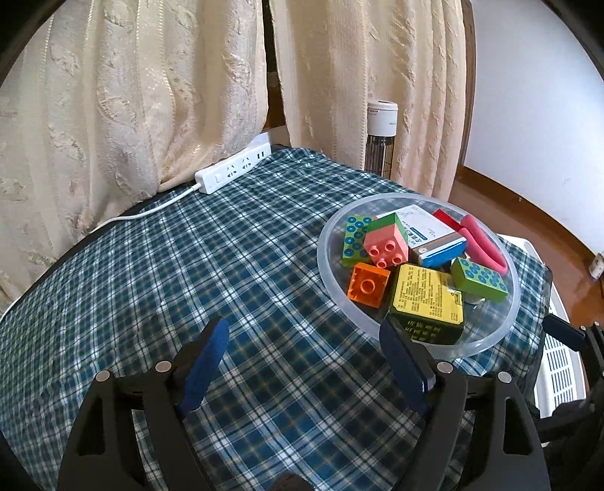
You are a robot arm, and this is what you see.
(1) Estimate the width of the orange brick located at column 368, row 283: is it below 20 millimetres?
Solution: No.
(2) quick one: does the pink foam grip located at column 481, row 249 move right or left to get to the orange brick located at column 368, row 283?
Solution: Left.
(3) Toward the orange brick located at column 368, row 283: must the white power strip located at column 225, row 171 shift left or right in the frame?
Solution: Right.
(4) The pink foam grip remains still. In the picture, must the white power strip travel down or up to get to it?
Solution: Down.
